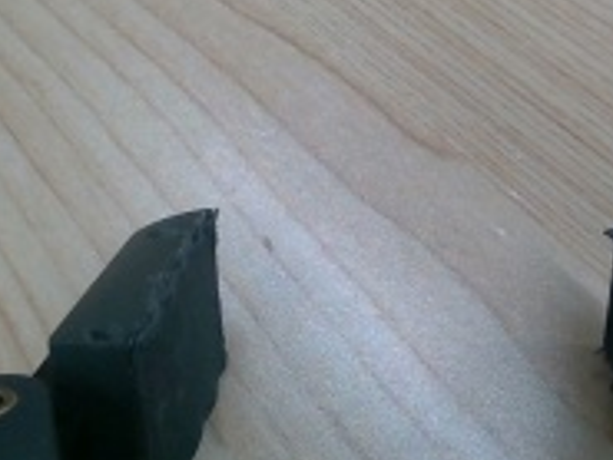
d_depth(pixel <273, 332>, pixel <120, 306>) (cm):
4
3D dist pixel <217, 342> to pixel <120, 306> (cm):
3
viewer distance to pixel <203, 91> (cm):
13
